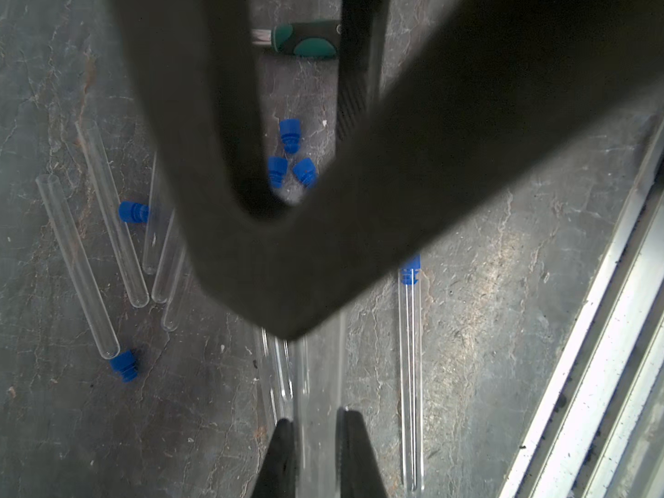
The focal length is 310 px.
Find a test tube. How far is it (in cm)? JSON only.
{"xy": [88, 131], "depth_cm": 25.9}
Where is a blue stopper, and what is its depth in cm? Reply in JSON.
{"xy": [290, 126], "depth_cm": 23.3}
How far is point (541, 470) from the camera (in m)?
0.21
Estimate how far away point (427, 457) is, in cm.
21.7
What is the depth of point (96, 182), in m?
0.26
